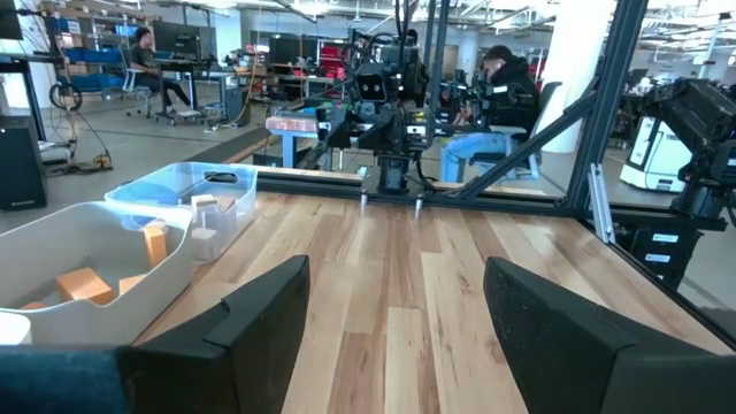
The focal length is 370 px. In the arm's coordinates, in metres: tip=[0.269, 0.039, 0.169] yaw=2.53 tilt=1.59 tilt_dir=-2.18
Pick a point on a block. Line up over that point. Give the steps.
Block: at (81, 285)
Spot straight below the gripper: below the image
Gap right in the image: about -0.284 m
Gap up in the image: about 0.216 m
Image right, in the arm's axes = (cos(yaw), sin(yaw)) = (cos(2.53), sin(2.53)) = (-0.819, 0.574)
Image up, in the arm's axes = (-sin(yaw), cos(yaw)) = (-0.574, -0.819)
Move = gap right * image right + gap up * image up = -0.284 * (-0.819, 0.574) + 0.216 * (-0.574, -0.819) = (0.109, -0.340) m
Target = tip + move = (0.269, 0.039) + (0.109, -0.340) = (0.378, -0.301) m
Distance to move = sqrt(0.109^2 + (-0.340)^2) = 0.357 m
Lined up before moving (within 0.02 m)? 0.357 >= 0.02, so no
